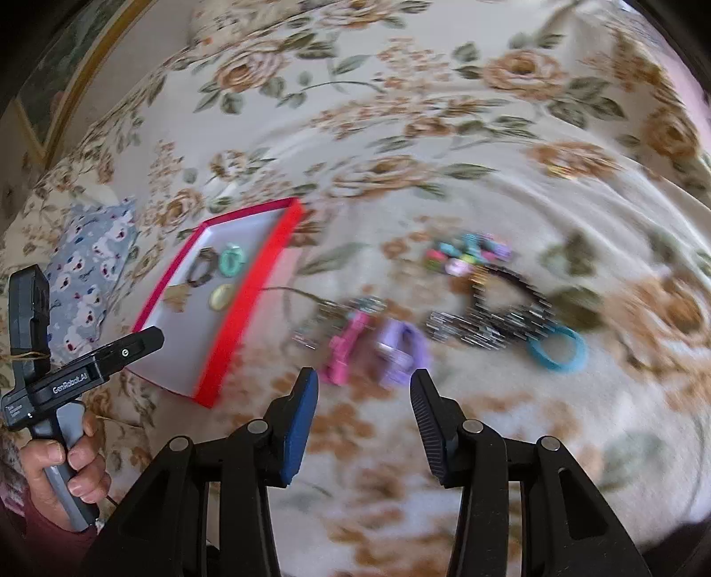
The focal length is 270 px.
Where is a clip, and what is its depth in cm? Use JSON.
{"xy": [398, 337], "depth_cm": 17.9}
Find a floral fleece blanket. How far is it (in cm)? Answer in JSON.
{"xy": [416, 123], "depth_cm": 39.6}
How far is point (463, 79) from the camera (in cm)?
36.7
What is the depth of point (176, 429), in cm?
21.2
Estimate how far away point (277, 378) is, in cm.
20.4
